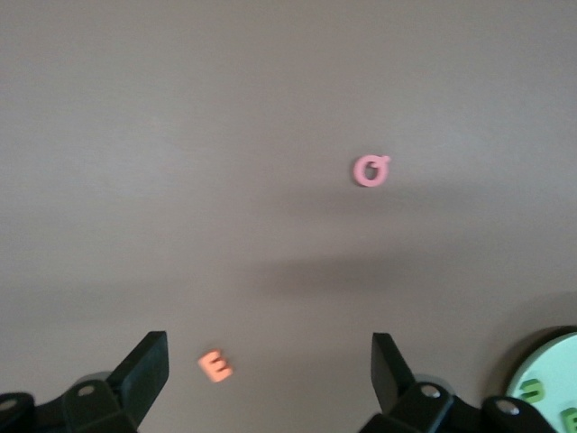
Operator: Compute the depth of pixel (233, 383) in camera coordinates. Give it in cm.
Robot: Roughly 37.8 cm.
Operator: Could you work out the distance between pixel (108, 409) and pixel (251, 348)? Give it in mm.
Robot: Close to 294 mm.
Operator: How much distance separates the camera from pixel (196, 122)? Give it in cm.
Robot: It's about 34.1 cm away.
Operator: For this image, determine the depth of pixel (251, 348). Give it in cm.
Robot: I'd estimate 37.5 cm.
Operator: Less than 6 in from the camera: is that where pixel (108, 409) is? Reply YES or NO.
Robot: YES
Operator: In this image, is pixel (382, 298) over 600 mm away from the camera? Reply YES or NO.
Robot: NO
